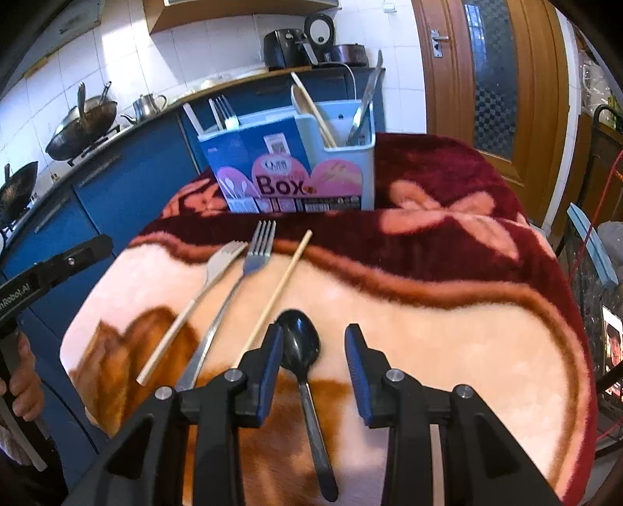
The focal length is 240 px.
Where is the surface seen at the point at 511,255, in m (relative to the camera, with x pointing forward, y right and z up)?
(0.159, 0.179, 0.013)

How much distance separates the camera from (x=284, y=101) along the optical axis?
76.2 centimetres

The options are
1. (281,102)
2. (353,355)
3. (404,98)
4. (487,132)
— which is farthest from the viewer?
(404,98)

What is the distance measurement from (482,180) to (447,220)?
0.136 m

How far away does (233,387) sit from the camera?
0.071 meters

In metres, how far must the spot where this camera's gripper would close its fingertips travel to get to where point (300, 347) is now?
0.011

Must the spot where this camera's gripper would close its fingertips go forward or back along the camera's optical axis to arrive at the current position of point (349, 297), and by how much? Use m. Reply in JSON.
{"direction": "forward", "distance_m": 0.039}

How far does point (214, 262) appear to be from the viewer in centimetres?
21.5

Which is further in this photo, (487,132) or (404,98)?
(404,98)

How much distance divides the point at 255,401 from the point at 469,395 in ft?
0.241

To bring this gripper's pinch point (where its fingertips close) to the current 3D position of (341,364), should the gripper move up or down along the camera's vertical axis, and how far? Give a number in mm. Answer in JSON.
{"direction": "down", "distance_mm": 20}

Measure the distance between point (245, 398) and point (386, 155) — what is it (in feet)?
1.270

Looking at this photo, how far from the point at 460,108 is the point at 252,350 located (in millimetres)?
1493

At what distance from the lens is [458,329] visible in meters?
0.131

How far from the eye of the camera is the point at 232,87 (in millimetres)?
590

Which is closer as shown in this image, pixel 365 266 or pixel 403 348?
pixel 403 348

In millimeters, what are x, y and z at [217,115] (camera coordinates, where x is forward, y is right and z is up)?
(241, -121, 198)

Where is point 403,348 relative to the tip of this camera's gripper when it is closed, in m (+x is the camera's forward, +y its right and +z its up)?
(0.004, 0.054, -0.011)

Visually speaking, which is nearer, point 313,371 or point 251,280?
point 313,371

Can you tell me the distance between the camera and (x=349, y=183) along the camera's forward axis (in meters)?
0.224

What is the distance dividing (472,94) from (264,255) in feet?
4.649

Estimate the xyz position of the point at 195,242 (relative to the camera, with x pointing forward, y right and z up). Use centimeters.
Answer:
(25.7, -13.8, 3.3)

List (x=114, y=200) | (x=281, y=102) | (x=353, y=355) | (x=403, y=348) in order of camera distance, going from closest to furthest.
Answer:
(x=353, y=355) < (x=403, y=348) < (x=114, y=200) < (x=281, y=102)

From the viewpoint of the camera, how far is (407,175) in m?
0.283

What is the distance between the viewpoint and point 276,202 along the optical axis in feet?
0.853

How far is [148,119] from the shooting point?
448mm

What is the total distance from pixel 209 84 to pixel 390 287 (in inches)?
44.43
